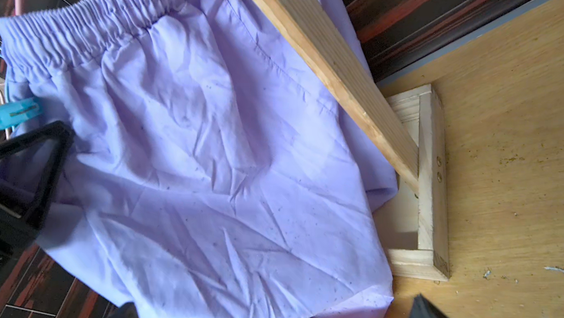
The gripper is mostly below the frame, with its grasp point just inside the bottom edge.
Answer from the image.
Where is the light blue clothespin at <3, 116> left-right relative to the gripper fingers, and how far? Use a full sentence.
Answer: The side-to-side move that centers the gripper on the light blue clothespin at <3, 116> is 191mm left.
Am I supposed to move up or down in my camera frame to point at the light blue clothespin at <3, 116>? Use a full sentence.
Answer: Aiming the end effector at the light blue clothespin at <3, 116> requires, in the camera image, a move up.
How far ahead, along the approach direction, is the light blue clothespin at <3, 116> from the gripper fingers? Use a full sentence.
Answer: Along the gripper's pointing direction, the light blue clothespin at <3, 116> lies ahead of the fingertips by 125mm.
